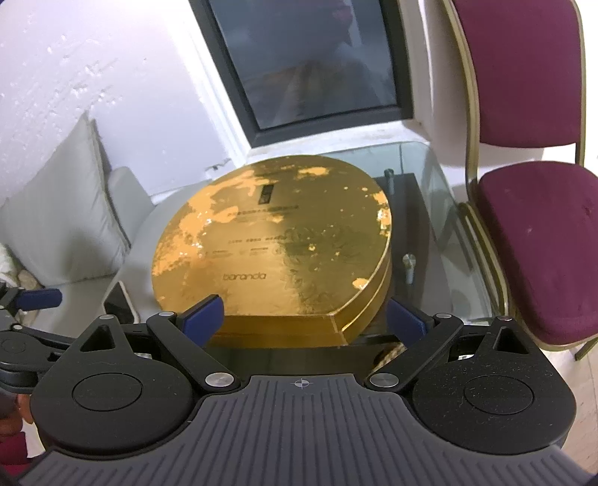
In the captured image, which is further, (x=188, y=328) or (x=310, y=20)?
(x=310, y=20)

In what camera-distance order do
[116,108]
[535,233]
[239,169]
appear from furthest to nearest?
[116,108], [239,169], [535,233]

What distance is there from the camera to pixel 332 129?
2.433ft

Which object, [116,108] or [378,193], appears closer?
[378,193]

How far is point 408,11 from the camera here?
1.434 ft

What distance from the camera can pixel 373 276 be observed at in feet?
0.988

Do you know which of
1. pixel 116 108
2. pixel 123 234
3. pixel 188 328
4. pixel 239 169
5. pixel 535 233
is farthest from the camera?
pixel 123 234

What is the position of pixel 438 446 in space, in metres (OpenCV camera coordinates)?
(0.024, 0.037, 0.036)

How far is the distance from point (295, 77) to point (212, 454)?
0.771 m

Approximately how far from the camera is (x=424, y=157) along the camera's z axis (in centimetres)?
60.8

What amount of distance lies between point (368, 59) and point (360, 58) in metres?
0.021

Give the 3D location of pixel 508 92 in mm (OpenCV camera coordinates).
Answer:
(407, -292, 392)

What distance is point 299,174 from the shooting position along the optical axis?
17.90 inches

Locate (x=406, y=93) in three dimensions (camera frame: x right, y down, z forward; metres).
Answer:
(0.266, -0.381, 0.632)

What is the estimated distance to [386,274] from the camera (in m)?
0.349

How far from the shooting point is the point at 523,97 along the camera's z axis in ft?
1.263

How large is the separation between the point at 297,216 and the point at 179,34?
0.514 m

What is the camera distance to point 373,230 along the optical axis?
33.7 cm

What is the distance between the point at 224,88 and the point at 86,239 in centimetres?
57.3

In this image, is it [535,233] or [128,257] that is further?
[128,257]

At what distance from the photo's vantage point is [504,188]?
432 millimetres

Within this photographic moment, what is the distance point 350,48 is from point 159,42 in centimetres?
46.5

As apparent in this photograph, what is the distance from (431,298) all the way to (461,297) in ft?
0.156
